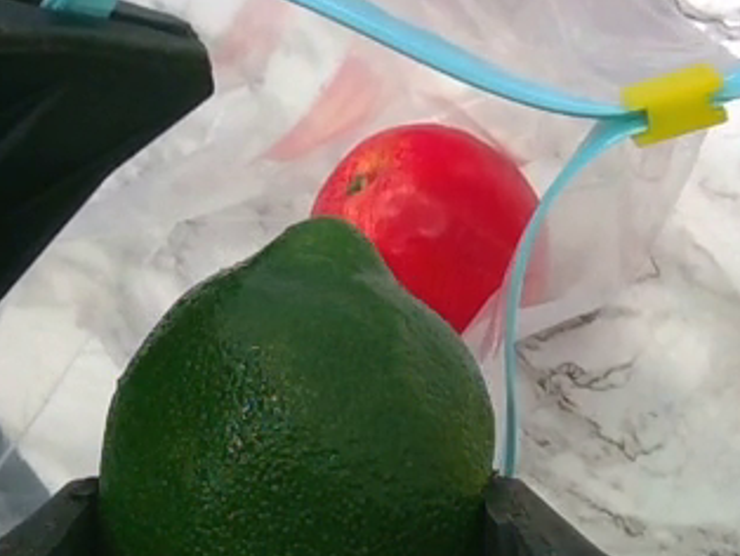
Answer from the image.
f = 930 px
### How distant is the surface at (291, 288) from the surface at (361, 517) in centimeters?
3.3 centimetres

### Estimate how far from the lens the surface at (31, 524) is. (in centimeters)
11.5 centimetres

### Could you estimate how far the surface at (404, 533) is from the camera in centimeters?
11.7 centimetres

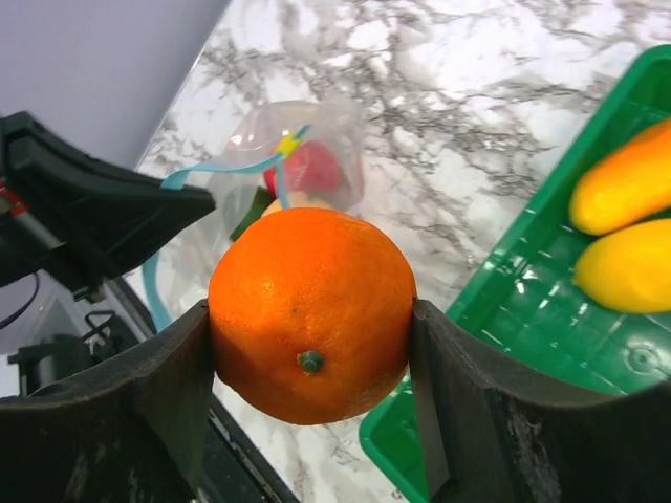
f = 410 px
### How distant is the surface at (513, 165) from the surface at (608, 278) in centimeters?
14.0 centimetres

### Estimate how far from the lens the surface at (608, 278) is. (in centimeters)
27.8 centimetres

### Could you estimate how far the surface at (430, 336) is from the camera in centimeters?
11.0 centimetres

